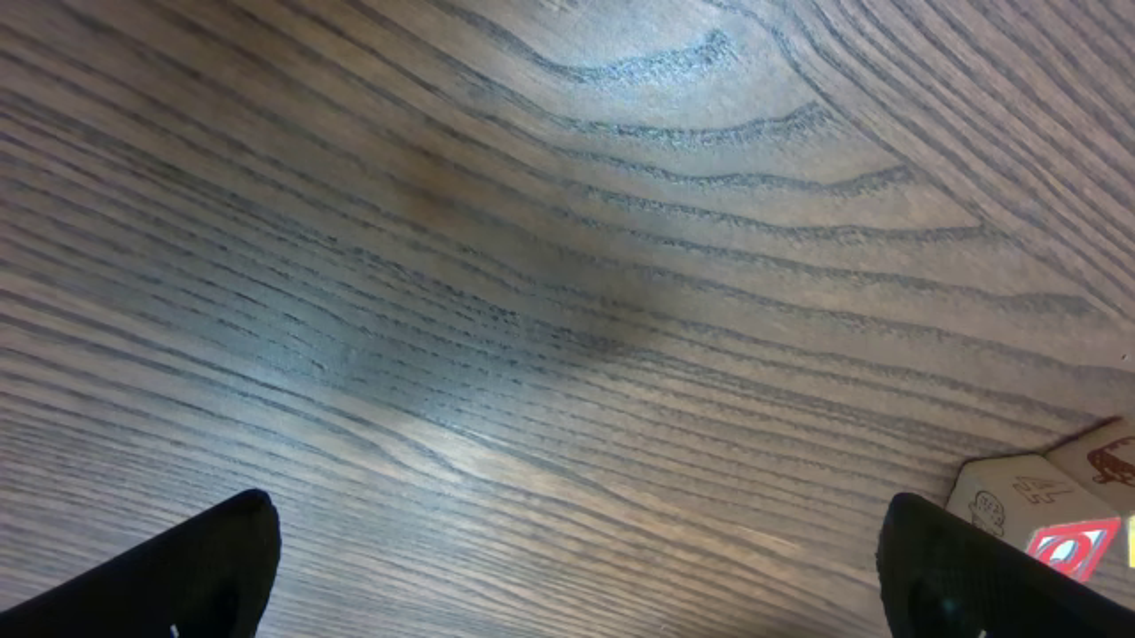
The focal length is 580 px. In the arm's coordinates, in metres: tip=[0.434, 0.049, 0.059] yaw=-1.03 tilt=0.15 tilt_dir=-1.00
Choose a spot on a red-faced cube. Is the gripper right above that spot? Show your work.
Red-faced cube: at (1015, 497)
Going straight down, the gripper lands at: (530, 338)
Error right in the picture: about 0.155 m
Error up in the picture: about -0.060 m
Picture right, in the arm's axes = (cos(yaw), sin(yaw)) = (cos(-1.03), sin(-1.03)) = (0.515, -0.857)
Picture up, in the arm's axes = (-sin(yaw), cos(yaw)) = (0.857, 0.515)
Move = error right * picture right + error up * picture up = 0.155 * (0.515, -0.857) + (-0.060) * (0.857, 0.515) = (0.028, -0.164) m
Target = tip + move = (0.434, 0.049) + (0.028, -0.164) = (0.462, -0.115) m
Length of the move = sqrt(0.028^2 + (-0.164)^2) = 0.166 m
Lined up (within 0.02 m)? 0.166 >= 0.02, so no
